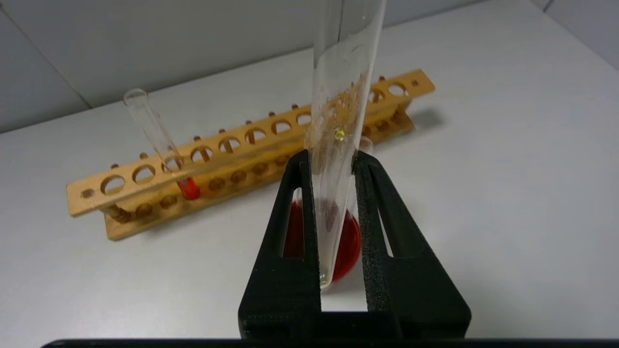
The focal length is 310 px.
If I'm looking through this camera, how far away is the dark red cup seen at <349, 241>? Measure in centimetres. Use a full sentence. The dark red cup seen at <349, 241> has a depth from the camera of 26.6 centimetres.
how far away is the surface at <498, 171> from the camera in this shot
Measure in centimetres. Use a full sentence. From the lens, the surface at <498, 171> is about 42.1 centimetres away.
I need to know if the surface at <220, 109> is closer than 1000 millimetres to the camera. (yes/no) yes
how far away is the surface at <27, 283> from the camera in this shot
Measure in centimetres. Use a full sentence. Looking through the camera, the surface at <27, 283> is about 34.2 centimetres away.
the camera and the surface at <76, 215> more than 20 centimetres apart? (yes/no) yes
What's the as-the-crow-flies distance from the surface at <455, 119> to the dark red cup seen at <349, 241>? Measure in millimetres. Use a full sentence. A straight line from the surface at <455, 119> to the dark red cup seen at <349, 241> would be 304 millimetres long.
